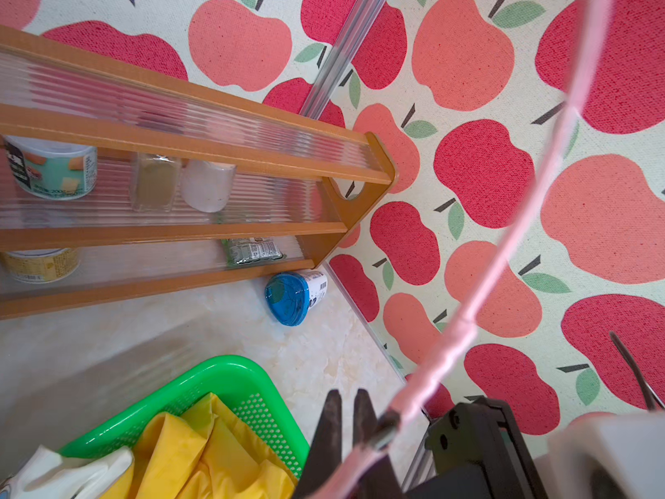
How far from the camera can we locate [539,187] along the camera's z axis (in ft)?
1.405

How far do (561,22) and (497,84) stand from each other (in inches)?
3.80

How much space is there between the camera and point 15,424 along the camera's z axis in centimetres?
32.0

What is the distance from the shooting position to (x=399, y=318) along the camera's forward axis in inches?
26.31

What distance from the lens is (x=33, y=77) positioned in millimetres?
220

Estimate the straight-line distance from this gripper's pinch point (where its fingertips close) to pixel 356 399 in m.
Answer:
0.005

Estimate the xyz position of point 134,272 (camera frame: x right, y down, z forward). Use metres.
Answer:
(-0.311, 0.034, 0.455)

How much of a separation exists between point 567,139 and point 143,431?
2.124 feet

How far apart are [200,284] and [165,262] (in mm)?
70

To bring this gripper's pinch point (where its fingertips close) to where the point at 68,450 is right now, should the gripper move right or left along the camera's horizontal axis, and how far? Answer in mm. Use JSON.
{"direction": "left", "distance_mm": 240}

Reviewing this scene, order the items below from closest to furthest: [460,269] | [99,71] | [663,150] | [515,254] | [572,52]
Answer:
[99,71]
[663,150]
[572,52]
[515,254]
[460,269]

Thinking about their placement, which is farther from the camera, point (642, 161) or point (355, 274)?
point (355, 274)

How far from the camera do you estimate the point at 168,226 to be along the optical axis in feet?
1.188

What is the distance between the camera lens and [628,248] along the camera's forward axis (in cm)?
38.3

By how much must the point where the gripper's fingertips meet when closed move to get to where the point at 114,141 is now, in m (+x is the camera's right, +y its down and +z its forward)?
(-0.175, -0.128, 0.130)

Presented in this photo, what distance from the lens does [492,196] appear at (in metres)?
0.478

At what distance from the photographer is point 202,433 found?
0.334 meters

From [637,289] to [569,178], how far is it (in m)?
0.180

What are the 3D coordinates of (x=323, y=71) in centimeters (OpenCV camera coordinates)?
(-1.7, -36.3, 60.4)

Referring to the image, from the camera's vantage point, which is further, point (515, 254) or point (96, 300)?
point (515, 254)

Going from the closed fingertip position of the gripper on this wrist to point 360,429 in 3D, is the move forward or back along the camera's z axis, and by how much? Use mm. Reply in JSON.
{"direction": "back", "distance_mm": 22}

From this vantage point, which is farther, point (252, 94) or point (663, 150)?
point (252, 94)

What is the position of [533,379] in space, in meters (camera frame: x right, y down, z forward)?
(0.377, 0.229, 0.508)

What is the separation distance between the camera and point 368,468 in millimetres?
63

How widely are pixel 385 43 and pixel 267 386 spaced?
601 mm

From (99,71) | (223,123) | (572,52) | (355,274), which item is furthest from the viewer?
(355,274)

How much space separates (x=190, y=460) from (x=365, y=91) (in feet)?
2.079
